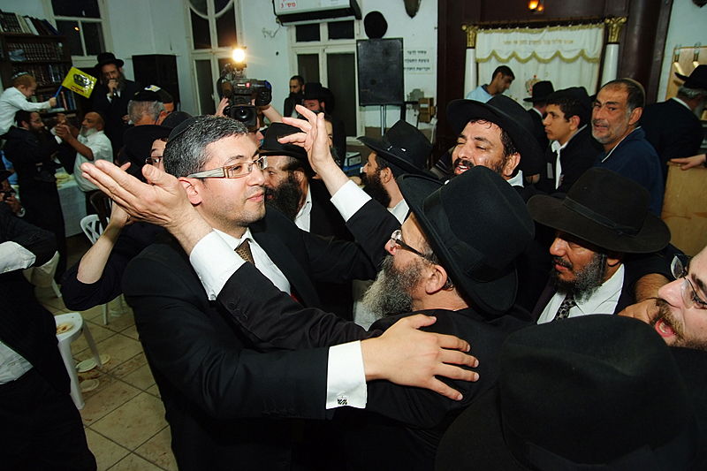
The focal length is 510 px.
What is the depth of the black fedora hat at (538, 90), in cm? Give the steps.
Endpoints: (548, 80), (534, 103)
Real size ~ 20.7 cm
Apparent size = sqrt((548 - 534)**2 + (103 - 80)**2) = 27 px
Distance from the camera = focal length * real size / apparent size = 510 * 20.7 / 27 = 391.0 cm
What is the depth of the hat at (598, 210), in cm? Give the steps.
Endpoints: (536, 194), (661, 250)
Real size ~ 34.0 cm
Apparent size = sqrt((661 - 536)**2 + (250 - 194)**2) = 137 px
Distance from the camera = focal length * real size / apparent size = 510 * 34.0 / 137 = 126.6 cm
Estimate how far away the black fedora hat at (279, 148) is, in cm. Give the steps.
Endpoints: (259, 150), (305, 150)
Real size ~ 19.6 cm
Apparent size = 305 - 259 = 46 px
Distance from the camera = focal length * real size / apparent size = 510 * 19.6 / 46 = 217.3 cm
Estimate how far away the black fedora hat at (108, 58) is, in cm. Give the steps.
Endpoints: (96, 60), (124, 62)
Real size ~ 26.8 cm
Apparent size = sqrt((124 - 96)**2 + (62 - 60)**2) = 28 px
Distance from the camera = focal length * real size / apparent size = 510 * 26.8 / 28 = 488.1 cm
